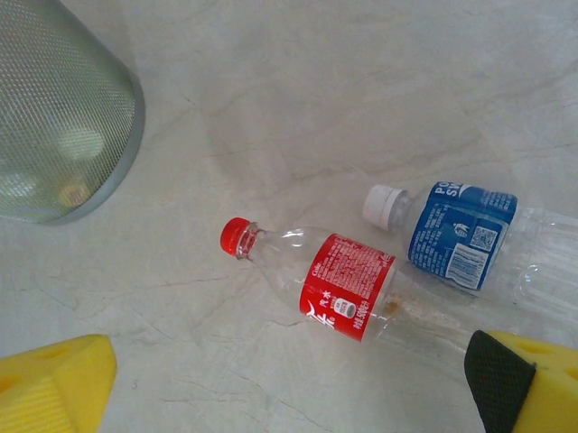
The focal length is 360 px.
Could you tell me how far to the left or right the blue-label bottle near (x=461, y=236) is from the fingers?
101 mm to the right
Project the fingertip-to-blue-label bottle near (x=461, y=236) vector onto the approach axis: how long is it?
113 mm
How far should the hand move laterally to line up with the red-label bottle near (x=348, y=287)?
37 mm to the right
how far till the fingertips are even with the red-label bottle near (x=348, y=287)
110 mm
